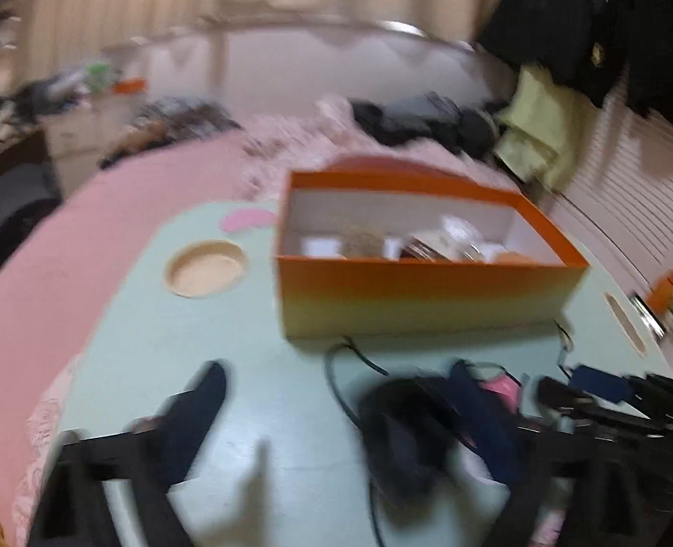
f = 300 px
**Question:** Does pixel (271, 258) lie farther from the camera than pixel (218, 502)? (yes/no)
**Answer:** Yes

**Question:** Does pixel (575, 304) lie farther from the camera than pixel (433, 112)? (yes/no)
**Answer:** No

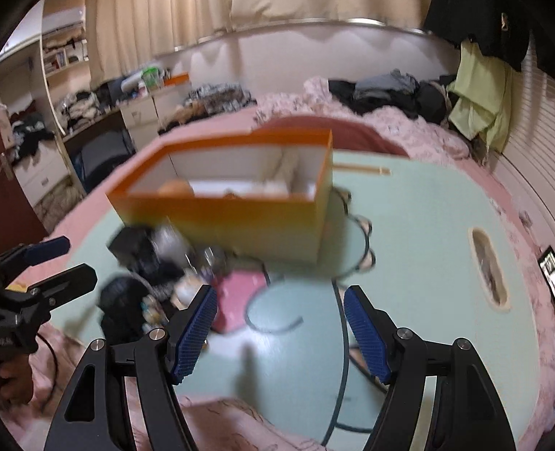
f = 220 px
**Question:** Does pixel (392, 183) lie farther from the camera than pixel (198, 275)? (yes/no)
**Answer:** Yes

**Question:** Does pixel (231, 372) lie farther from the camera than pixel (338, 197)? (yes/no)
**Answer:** No

